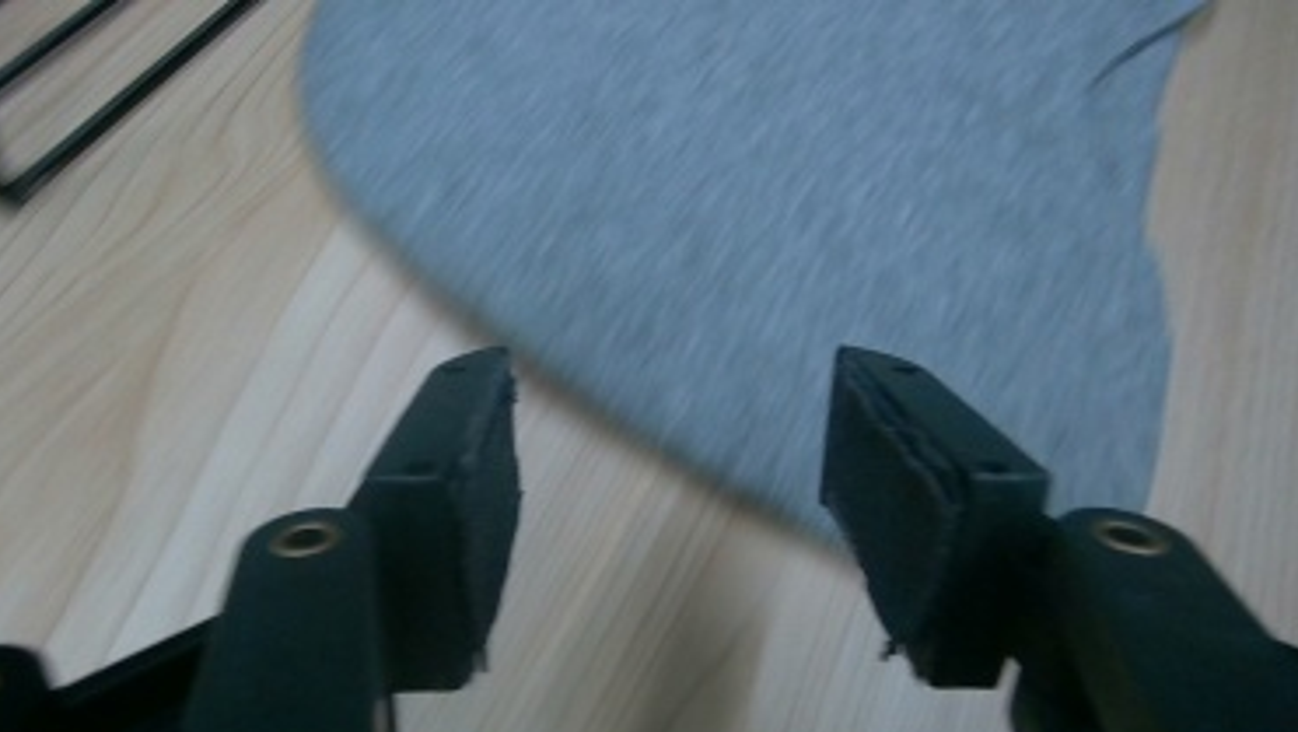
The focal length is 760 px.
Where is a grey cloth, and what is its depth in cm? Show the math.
Location: (708, 187)
Endpoints: (414, 266), (1152, 266)
Apparent span = 1152 - 414 = 738 px
Real span ≈ 16.1 cm
Depth = focal length · real span / apparent span = 760 · 16.1 / 738 = 16.6 cm
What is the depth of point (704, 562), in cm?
13.4
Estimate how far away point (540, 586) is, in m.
0.132
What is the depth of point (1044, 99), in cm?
18.9
